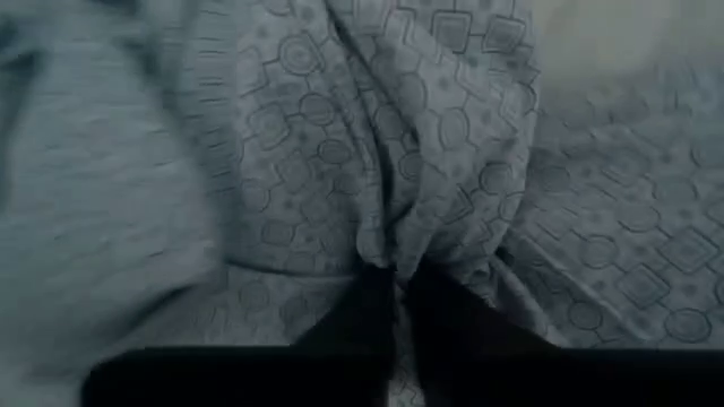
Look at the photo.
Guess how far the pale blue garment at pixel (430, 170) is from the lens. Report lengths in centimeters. 9.0 cm
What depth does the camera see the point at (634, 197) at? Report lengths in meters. 0.101 m
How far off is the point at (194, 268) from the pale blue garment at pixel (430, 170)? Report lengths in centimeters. 7.0 cm
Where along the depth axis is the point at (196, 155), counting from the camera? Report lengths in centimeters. 10.3 cm
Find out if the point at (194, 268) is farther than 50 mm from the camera Yes
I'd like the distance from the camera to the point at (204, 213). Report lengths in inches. 4.0 in
